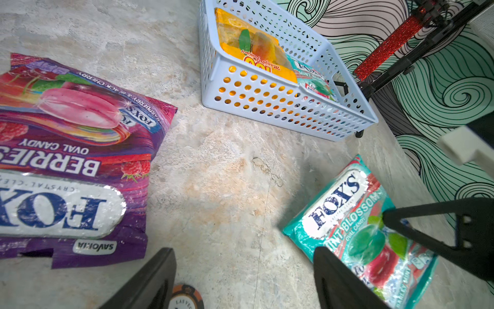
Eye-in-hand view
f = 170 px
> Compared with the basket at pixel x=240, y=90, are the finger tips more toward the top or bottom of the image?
Bottom
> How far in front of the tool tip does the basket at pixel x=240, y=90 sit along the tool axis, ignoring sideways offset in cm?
About 18 cm
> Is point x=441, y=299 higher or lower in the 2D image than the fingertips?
Lower
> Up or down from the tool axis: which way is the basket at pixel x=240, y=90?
Up
